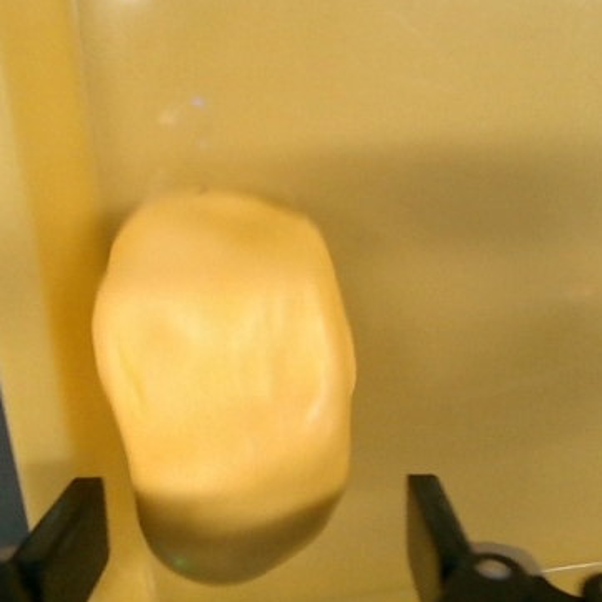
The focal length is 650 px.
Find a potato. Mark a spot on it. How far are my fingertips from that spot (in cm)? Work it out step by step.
Where the fingertips would meet: pixel (257, 528), depth: about 16.4 cm
Potato: pixel (228, 396), depth: about 14.7 cm
Forward = object depth - fingertip depth = 14.7 - 16.4 = -1.7 cm
Right of the fingertips: about -0.5 cm
Down from the fingertips: about -3.7 cm
Total distance = sqrt(forward^2 + right^2 + down^2) = sqrt((-1.7)^2 + (-0.5)^2 + (-3.7)^2) = 4.1 cm
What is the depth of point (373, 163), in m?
0.18
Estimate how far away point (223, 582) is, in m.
0.16
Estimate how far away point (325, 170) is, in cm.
17.9
